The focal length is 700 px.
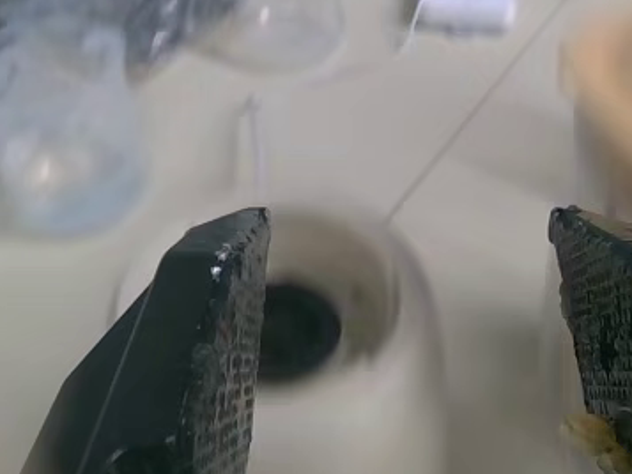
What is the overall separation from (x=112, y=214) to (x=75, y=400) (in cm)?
41.7

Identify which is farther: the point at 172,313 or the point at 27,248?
the point at 27,248

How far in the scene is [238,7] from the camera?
22.52 inches

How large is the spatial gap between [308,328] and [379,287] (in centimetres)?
2.9

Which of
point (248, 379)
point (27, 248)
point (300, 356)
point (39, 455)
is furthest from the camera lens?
point (27, 248)

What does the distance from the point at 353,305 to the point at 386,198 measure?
228 millimetres

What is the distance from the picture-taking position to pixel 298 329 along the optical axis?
252mm

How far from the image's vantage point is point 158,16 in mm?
582

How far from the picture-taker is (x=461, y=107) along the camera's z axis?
21.28 inches

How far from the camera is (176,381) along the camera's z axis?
6.4 centimetres

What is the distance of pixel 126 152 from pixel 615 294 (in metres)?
0.45

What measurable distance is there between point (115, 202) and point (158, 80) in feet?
0.47

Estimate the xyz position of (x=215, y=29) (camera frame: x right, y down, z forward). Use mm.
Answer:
(-87, -179, 592)

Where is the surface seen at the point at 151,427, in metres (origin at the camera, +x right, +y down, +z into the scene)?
(-0.014, 0.016, 0.061)

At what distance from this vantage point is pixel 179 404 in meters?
0.06

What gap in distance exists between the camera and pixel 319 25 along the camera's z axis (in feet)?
2.00

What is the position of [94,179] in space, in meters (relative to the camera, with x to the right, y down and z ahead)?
(-0.149, -0.040, 0.475)

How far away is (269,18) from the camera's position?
60.0 centimetres

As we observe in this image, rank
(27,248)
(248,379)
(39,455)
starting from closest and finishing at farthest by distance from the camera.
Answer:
(39,455) < (248,379) < (27,248)

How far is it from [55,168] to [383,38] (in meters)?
0.30

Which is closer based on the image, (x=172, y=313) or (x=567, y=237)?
(x=172, y=313)

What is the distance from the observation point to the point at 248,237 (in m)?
0.09

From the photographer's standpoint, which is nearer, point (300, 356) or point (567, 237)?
point (567, 237)
